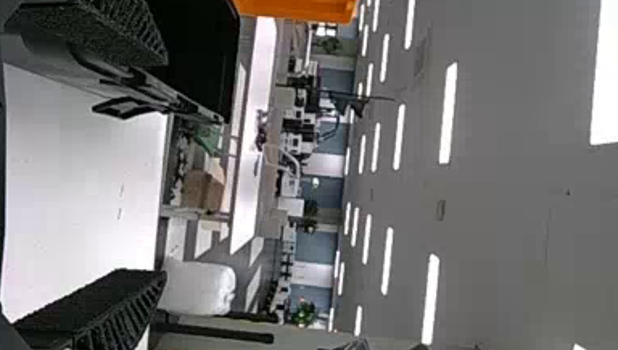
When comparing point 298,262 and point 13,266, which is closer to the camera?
point 13,266

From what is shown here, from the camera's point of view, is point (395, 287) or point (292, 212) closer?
point (395, 287)

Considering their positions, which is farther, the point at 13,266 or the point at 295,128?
the point at 295,128

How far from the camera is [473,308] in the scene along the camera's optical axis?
336.0 cm

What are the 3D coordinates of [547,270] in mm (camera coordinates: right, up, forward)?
(1616, -644, 2411)

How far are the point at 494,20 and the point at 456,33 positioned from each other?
3.347 feet

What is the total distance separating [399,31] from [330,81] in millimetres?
4019

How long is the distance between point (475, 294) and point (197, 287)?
2.559m

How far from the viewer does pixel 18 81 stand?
317 millimetres

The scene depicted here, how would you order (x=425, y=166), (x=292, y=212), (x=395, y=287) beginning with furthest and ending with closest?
(x=292, y=212) > (x=395, y=287) > (x=425, y=166)

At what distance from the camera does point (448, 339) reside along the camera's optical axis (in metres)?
3.813

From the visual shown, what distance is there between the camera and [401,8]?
7851 mm

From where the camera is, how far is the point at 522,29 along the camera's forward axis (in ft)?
10.117

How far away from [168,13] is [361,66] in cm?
1147.0

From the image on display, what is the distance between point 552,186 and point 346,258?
31.885 feet

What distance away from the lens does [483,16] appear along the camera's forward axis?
3861mm

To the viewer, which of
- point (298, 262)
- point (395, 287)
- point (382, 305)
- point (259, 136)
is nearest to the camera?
point (259, 136)

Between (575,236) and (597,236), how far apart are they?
17.4cm

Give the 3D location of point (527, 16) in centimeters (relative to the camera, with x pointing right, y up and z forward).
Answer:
(188.9, 137.1, 303.4)

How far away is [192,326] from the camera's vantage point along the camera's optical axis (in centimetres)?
247.0

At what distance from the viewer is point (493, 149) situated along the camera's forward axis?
333.3 centimetres

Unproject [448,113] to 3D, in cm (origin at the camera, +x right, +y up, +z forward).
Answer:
(175.9, 77.8, 445.5)

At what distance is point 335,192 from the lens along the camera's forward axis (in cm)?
1253.3
